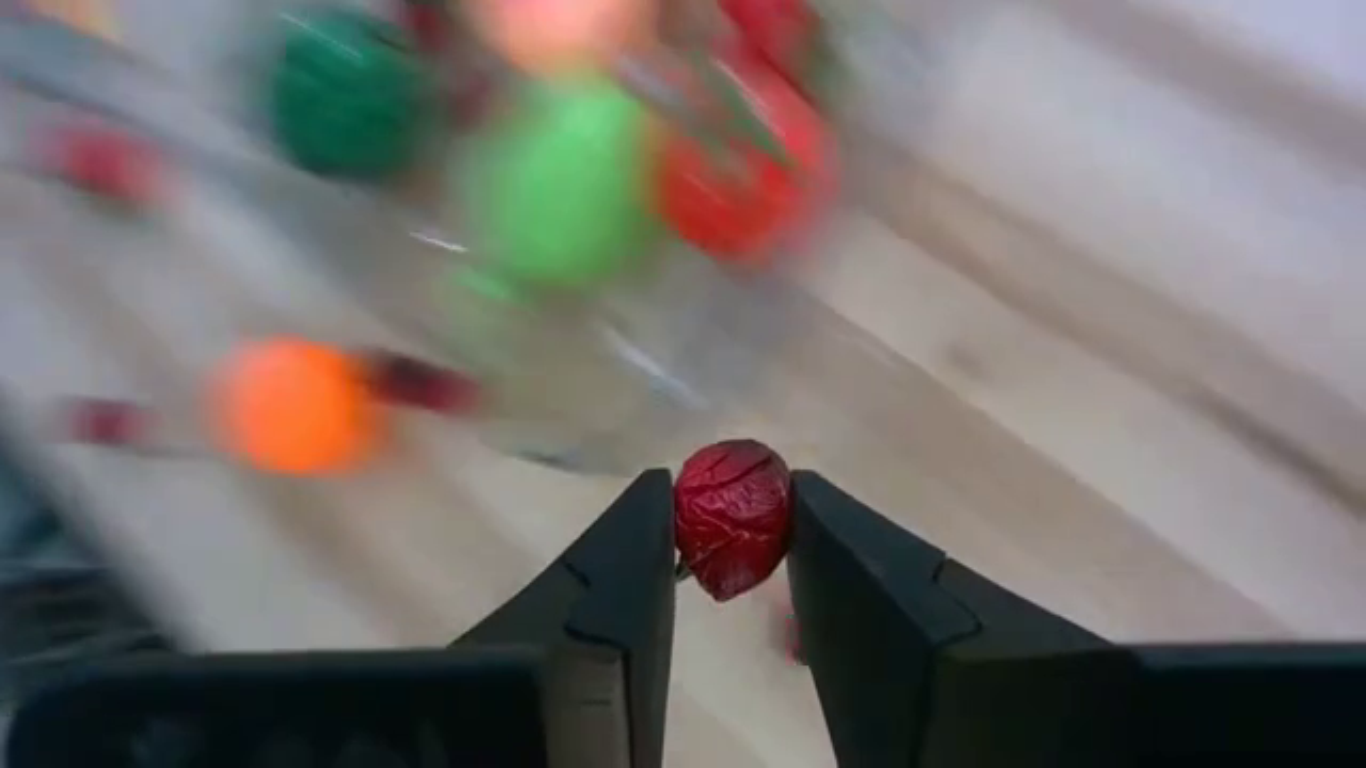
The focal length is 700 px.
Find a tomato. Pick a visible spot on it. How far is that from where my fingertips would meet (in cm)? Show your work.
Where the fingertips would meet: pixel (749, 500), depth ≈ 10.9 cm
Tomato: pixel (733, 203), depth ≈ 19.4 cm
Ahead = object depth − fingertip depth = 19.4 − 10.9 = 8.5 cm
Right of the fingertips ≈ 0.4 cm
Down from the fingertips ≈ -6.8 cm
Distance = √(ahead² + right² + down²) = √(8.5² + 0.4² + (-6.8)²) = 10.9 cm
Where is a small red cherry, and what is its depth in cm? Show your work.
Location: (733, 487)
Edge pixels: (733, 440), (733, 596)
Span in the image = 596 − 440 = 156 px
Real span ≈ 2.2 cm
Distance from the camera = focal length × real span / span in the image = 700 × 2.2 / 156 = 9.9 cm
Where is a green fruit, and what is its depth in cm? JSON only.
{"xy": [348, 71], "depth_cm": 23.1}
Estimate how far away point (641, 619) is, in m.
0.06
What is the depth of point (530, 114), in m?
0.22
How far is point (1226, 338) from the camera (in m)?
0.20
